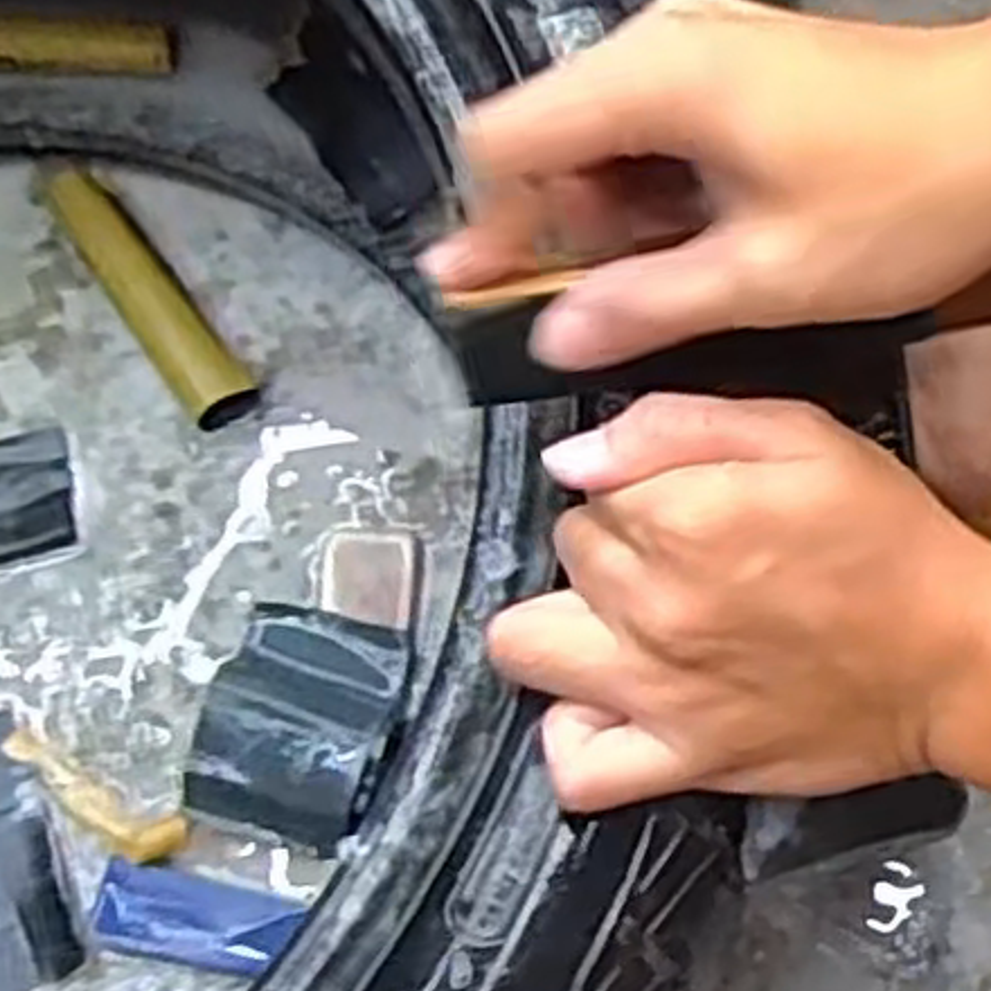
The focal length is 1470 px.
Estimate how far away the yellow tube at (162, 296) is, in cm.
67.0
